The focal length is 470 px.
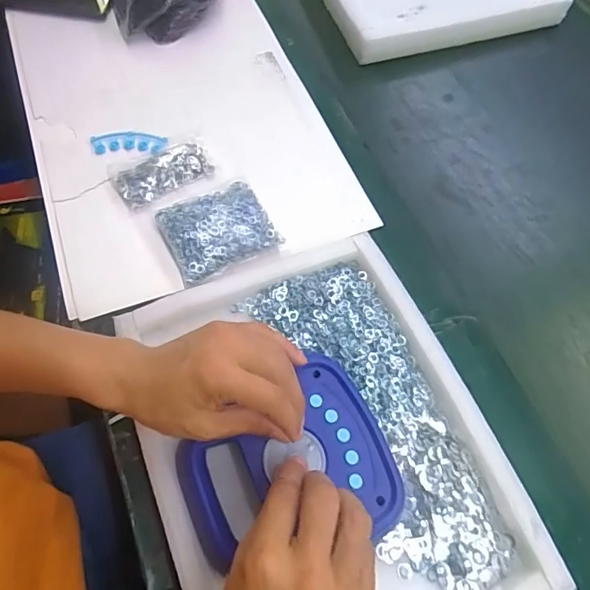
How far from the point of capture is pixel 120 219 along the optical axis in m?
0.55

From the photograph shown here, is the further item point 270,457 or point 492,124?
point 492,124

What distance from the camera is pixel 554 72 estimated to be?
69.8 cm

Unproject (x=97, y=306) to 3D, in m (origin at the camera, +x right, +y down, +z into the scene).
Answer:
(-0.217, 0.012, 0.505)

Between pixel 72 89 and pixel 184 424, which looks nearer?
pixel 184 424

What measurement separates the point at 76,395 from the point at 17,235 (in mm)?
692

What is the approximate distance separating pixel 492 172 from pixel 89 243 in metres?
0.52

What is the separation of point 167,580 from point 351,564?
0.613 feet

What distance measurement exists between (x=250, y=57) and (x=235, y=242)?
32.5cm

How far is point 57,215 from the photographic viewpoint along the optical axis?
0.55 meters

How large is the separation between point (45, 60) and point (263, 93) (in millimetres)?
331

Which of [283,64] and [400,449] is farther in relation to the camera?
[283,64]

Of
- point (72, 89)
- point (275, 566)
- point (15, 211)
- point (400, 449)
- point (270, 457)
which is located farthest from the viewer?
point (15, 211)

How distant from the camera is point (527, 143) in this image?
65.8cm

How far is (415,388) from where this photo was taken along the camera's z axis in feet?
1.58

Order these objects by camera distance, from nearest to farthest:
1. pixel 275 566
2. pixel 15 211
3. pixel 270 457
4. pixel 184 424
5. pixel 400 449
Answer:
pixel 275 566 < pixel 184 424 < pixel 270 457 < pixel 400 449 < pixel 15 211

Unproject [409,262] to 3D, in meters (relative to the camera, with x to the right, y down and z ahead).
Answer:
(0.132, -0.040, 0.564)

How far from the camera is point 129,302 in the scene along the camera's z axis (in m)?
0.50

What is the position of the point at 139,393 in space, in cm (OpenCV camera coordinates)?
(-12.1, 7.5, 36.2)

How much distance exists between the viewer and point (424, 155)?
63.6 centimetres

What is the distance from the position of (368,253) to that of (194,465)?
278 mm

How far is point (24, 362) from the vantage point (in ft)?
1.25

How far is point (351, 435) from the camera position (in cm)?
42.5
